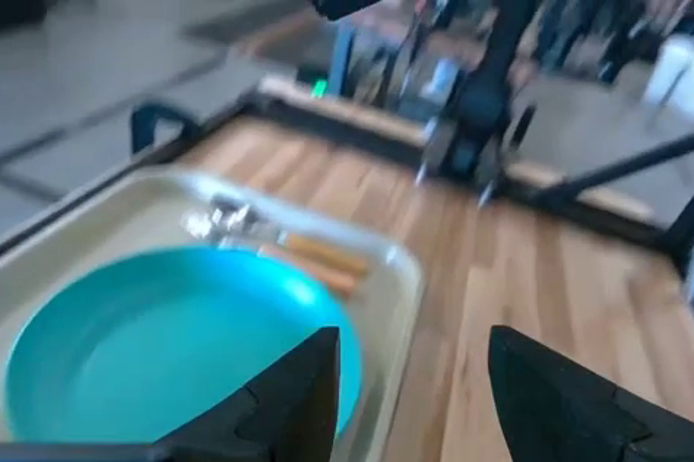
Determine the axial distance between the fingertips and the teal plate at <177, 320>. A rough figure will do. About 28 centimetres along the axis.
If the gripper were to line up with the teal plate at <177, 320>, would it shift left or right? Left, judging by the image.
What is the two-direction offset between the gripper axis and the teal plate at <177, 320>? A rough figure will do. You'd move 19 centimetres left and 13 centimetres down.
